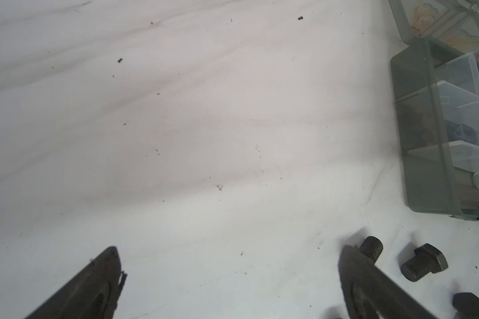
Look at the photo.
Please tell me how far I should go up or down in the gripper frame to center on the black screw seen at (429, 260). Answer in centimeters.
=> down 11.8
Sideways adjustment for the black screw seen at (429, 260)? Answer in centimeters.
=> right 19.9
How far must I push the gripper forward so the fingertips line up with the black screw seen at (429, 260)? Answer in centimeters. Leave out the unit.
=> 8.2
